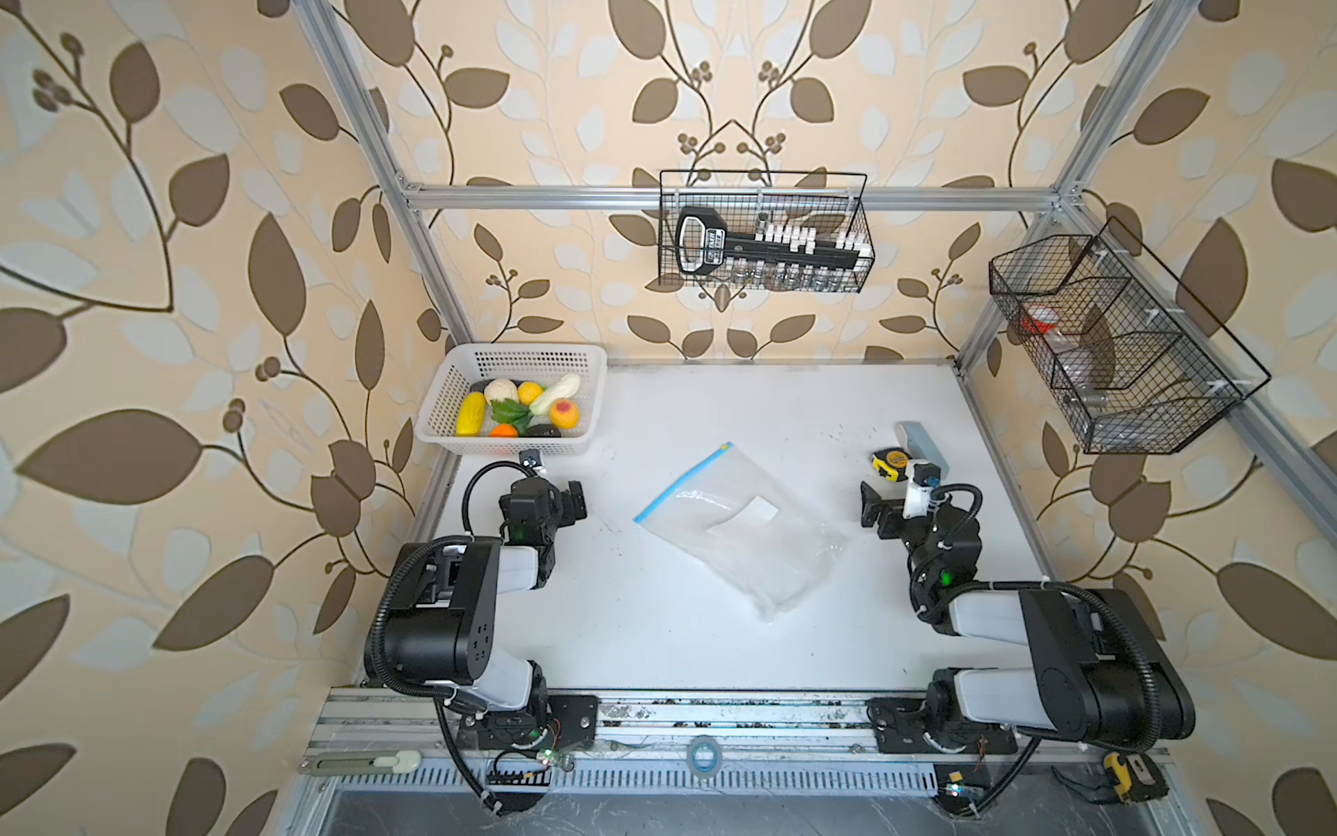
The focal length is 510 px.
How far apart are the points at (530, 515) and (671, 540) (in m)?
0.293
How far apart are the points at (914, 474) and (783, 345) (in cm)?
52.1
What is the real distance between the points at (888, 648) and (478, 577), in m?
0.668
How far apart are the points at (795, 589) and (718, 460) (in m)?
0.293
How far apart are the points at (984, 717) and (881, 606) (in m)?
0.286
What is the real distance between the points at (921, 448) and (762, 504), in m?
0.340
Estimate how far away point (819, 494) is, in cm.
99.5
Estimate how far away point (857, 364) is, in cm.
125.3
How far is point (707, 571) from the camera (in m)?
0.903
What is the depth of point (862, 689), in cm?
79.4
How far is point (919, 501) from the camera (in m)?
0.800
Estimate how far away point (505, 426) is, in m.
1.054
